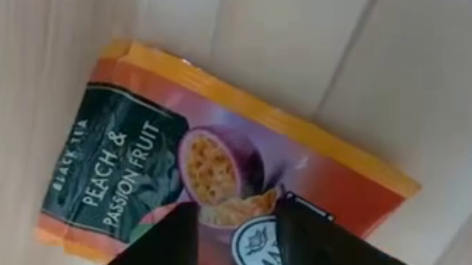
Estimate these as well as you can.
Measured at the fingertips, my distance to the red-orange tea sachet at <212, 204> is 1.3 cm.
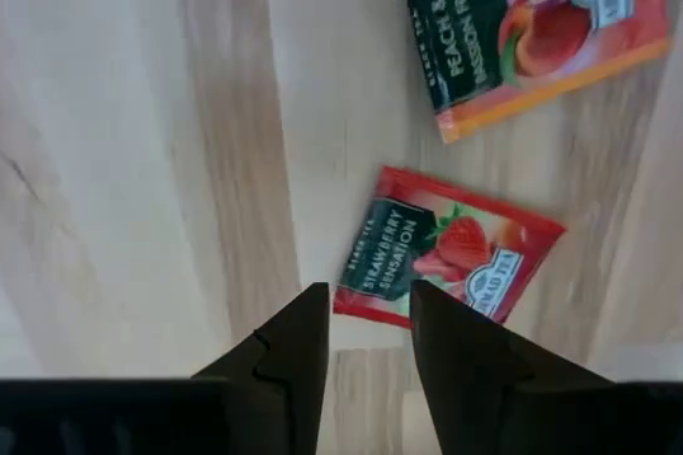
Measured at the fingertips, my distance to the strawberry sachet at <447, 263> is 6.7 cm.
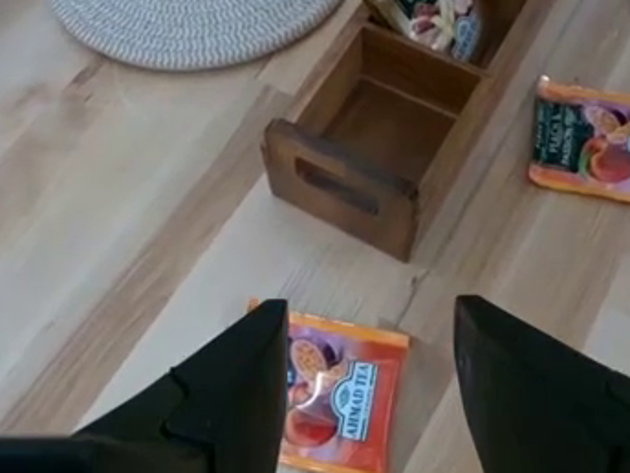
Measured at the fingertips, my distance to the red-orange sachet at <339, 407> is 15.5 cm.
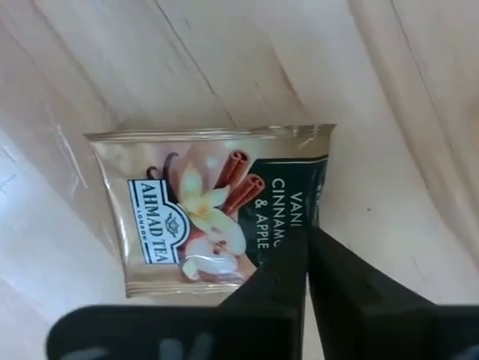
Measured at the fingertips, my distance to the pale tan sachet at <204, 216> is 3.4 cm.
